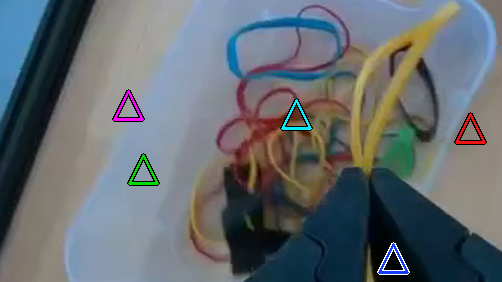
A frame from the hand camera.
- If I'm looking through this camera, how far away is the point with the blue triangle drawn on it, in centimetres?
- The camera is 7.9 centimetres from the point with the blue triangle drawn on it.
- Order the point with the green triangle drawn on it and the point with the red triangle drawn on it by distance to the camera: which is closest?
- Pretty sure it's the point with the red triangle drawn on it.
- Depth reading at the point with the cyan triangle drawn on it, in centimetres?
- Around 29.2 centimetres.
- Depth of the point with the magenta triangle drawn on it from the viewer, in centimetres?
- About 33.2 centimetres from the camera.
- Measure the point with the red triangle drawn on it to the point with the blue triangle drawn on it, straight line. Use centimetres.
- Just about 21.3 centimetres.
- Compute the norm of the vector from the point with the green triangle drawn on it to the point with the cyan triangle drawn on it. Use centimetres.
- I'd say 10.4 centimetres.
